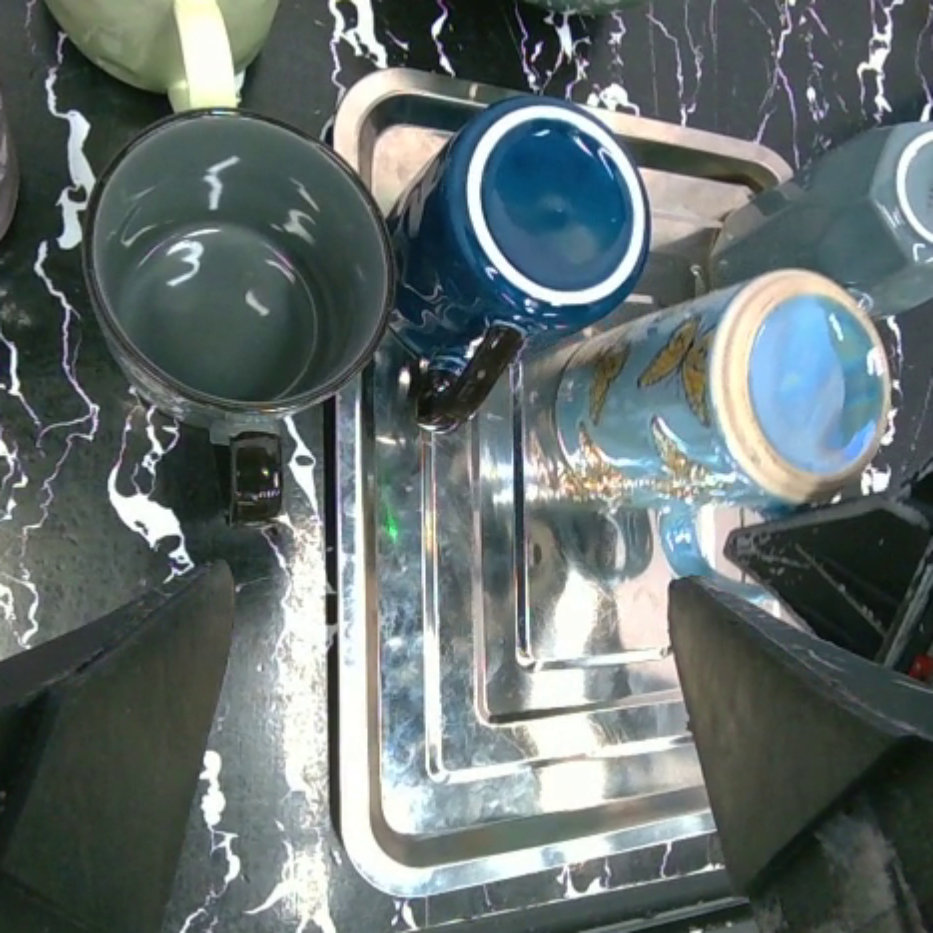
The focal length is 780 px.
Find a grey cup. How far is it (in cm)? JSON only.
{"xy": [882, 200], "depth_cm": 30.0}
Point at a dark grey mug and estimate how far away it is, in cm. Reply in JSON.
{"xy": [232, 270], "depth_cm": 30.4}
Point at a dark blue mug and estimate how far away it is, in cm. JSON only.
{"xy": [522, 210], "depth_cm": 26.8}
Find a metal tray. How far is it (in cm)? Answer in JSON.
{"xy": [482, 782], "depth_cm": 34.3}
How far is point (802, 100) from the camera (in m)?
0.434
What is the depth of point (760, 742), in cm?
10.6
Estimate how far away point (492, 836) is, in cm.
34.2
